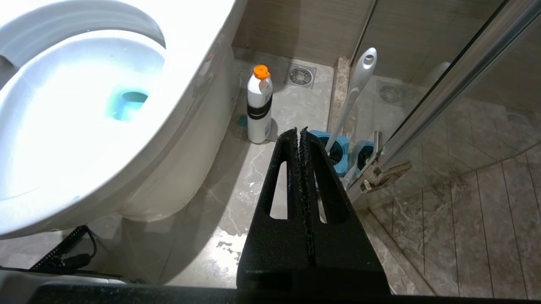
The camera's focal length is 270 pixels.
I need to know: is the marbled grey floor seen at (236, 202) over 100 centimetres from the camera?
No
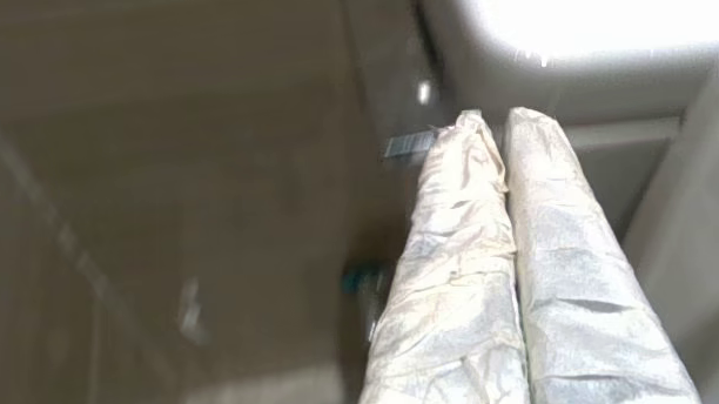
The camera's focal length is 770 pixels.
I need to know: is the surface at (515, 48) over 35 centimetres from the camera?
No
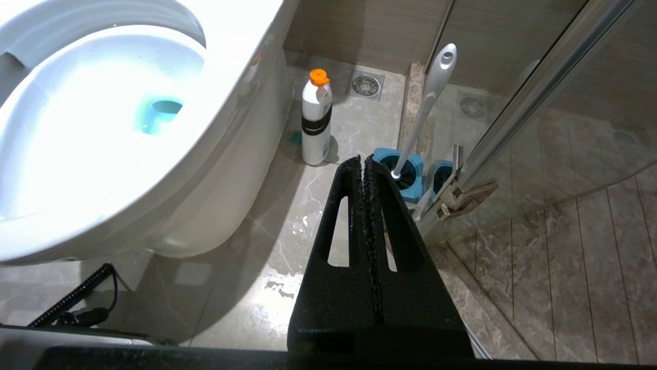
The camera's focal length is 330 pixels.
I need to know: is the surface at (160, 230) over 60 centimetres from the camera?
No
